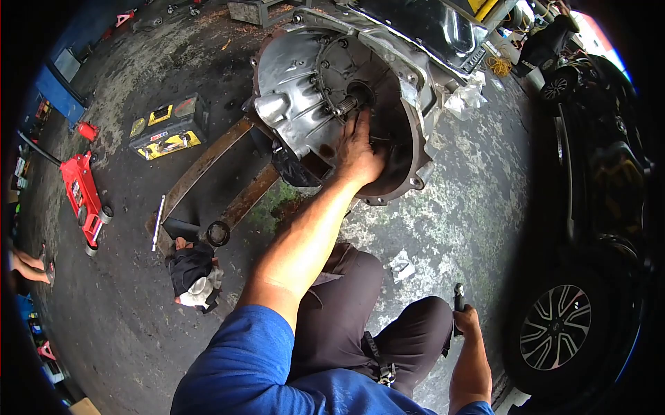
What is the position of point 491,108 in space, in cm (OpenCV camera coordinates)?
(121.2, -83.5, 113.2)

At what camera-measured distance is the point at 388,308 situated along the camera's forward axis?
0.77 m

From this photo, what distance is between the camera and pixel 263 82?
330 millimetres

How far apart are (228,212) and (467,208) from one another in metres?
1.01

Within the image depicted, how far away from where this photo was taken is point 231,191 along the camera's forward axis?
742mm

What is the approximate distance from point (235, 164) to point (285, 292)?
2.110 feet

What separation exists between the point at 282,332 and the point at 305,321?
17.1 cm

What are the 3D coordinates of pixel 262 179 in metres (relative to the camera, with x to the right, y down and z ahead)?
(-0.168, -0.090, 0.482)

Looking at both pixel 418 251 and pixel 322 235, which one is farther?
pixel 418 251

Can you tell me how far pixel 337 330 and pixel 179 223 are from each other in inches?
22.22

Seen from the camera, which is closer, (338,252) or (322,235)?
(322,235)

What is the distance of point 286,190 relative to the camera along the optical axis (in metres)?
0.78

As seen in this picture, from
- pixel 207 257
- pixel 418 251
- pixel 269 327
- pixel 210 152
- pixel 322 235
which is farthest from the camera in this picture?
pixel 418 251

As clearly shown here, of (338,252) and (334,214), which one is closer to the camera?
(334,214)

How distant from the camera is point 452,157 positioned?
3.090 ft

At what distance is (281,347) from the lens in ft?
0.67

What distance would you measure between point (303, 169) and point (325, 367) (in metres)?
0.45

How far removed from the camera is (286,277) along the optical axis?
291mm

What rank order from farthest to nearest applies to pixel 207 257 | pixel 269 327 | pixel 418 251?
pixel 418 251 > pixel 207 257 > pixel 269 327

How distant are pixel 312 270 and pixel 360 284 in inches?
4.99

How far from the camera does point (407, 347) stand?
44.3 cm

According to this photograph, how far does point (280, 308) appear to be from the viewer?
0.816 ft

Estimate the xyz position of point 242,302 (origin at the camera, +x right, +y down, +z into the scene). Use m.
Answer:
(-0.119, 0.114, 0.249)
